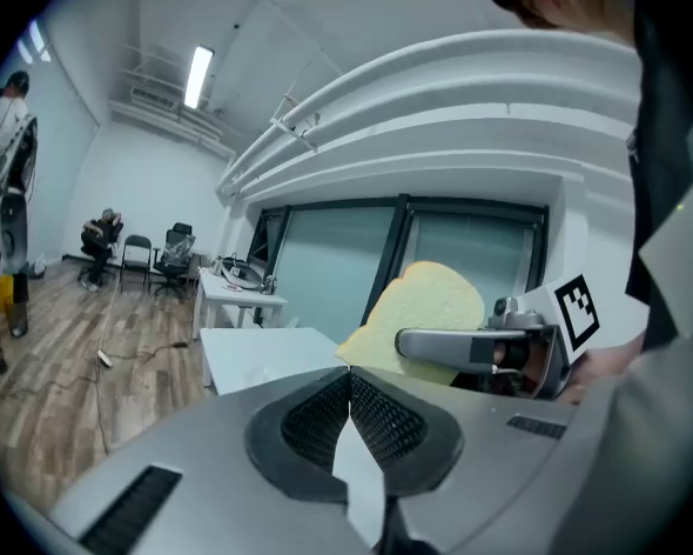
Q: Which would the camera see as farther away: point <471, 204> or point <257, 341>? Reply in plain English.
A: Between point <471, 204> and point <257, 341>, the object deeper in the scene is point <471, 204>.
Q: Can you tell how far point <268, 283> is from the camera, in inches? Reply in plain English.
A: The z-distance from the camera to point <268, 283> is 53.6 inches.
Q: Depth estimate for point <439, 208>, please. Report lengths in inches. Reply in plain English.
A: The z-distance from the camera to point <439, 208> is 39.3 inches.
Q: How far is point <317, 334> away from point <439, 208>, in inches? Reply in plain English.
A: A string stretched from point <317, 334> to point <439, 208> would measure 41.7 inches.
